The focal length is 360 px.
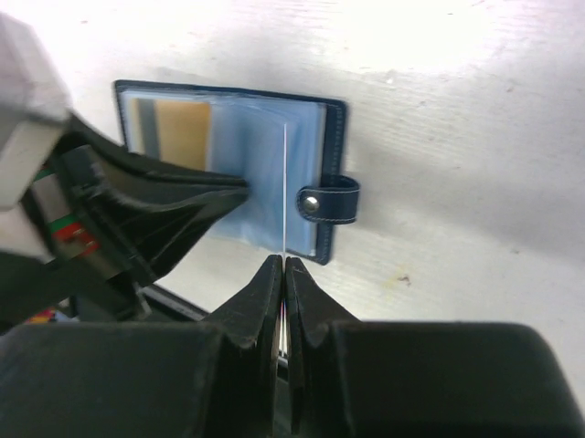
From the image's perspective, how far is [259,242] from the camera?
25.9 cm

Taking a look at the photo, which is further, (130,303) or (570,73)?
(130,303)

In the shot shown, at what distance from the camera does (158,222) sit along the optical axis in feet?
0.629

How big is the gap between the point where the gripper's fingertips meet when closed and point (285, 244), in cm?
9.7

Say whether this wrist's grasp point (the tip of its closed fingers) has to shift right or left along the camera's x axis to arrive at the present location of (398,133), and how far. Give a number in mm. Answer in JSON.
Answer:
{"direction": "right", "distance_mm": 60}

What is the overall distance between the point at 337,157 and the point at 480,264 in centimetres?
9.7

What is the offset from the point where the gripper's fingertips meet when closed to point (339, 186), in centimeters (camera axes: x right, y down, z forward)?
(3.1, -3.7, 6.1)

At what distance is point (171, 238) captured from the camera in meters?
0.199

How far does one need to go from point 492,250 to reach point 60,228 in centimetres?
19.7

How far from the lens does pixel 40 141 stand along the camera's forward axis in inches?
3.84

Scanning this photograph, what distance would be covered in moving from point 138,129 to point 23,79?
172 mm

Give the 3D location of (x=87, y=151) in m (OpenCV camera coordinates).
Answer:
(-0.076, -0.025, 0.133)

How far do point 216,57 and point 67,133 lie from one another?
11.8 centimetres

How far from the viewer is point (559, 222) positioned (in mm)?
168

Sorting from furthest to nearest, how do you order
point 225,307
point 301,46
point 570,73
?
point 301,46
point 570,73
point 225,307

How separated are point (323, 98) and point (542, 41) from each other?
0.102m

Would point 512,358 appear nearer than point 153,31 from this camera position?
Yes

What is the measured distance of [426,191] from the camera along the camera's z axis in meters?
0.193

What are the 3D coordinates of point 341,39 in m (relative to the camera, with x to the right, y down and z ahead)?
(0.026, -0.093, 0.186)

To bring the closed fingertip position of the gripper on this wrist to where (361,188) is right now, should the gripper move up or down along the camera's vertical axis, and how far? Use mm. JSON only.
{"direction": "up", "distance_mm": 36}

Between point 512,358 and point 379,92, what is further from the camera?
point 379,92

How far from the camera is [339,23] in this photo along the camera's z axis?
0.603 ft

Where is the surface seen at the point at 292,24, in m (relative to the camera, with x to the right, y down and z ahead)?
(0.001, -0.106, 0.195)

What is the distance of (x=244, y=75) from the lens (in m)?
0.219

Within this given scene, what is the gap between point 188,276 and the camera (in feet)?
1.022

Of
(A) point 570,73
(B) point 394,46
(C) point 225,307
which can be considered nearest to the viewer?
(C) point 225,307
